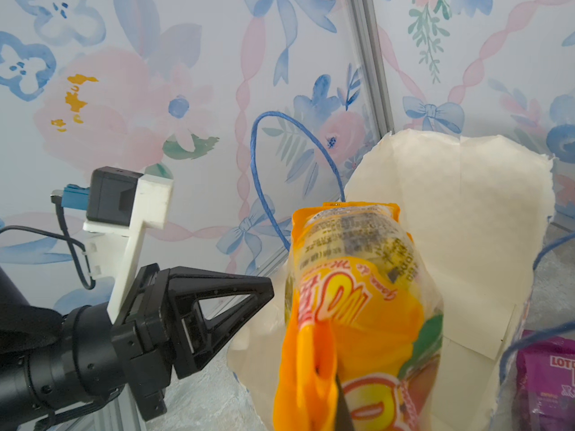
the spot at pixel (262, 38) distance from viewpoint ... 0.488 m.
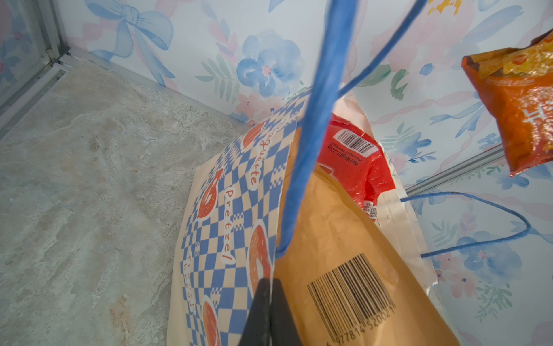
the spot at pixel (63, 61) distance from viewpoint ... 0.368 m.
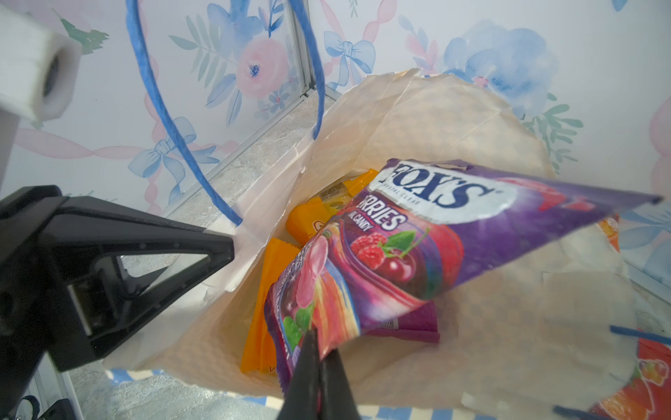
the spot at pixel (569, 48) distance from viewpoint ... 0.278 m.
